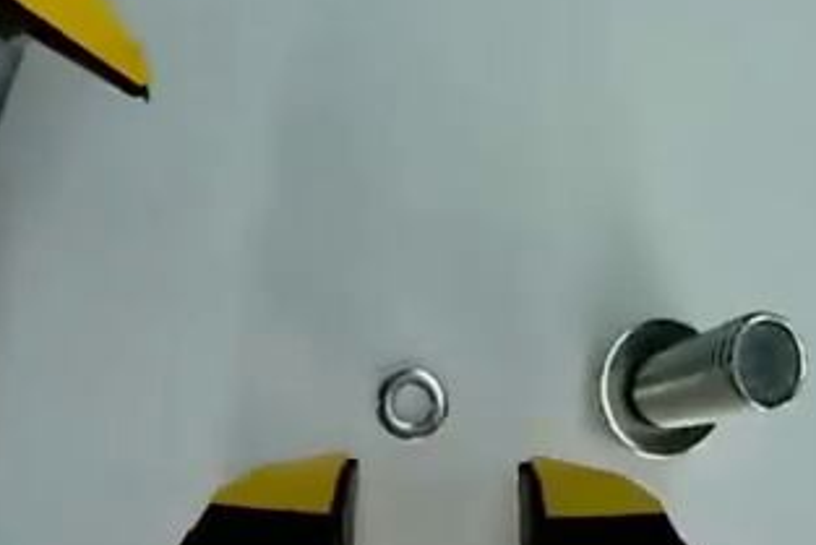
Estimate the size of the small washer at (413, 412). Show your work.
Real size ≈ 1.9 cm
Edge pixels: (413, 368), (413, 439)
Size in pixels = 439 - 368 = 71 px
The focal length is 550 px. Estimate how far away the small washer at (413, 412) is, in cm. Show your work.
Distance from the camera = focal length * real size / size in pixels = 550 * 1.9 / 71 = 14.7 cm
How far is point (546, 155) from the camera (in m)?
0.170
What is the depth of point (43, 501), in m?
0.132
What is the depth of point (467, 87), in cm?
18.1
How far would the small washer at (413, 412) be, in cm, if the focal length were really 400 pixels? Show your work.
Distance from the camera = focal length * real size / size in pixels = 400 * 1.9 / 71 = 10.7 cm
